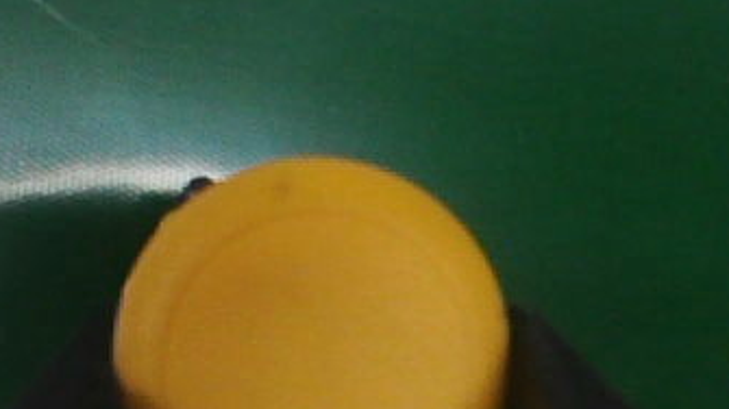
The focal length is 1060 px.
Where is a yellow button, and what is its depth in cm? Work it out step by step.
Location: (312, 327)
Edges: (116, 367), (503, 367)
Span in the image = 503 − 116 = 387 px
Actual span ≈ 4.0 cm
Distance = focal length × actual span / span in the image = 1060 × 4.0 / 387 = 11.0 cm
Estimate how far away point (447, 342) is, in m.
0.110
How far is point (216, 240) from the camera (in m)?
0.111
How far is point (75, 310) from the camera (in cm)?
16.6
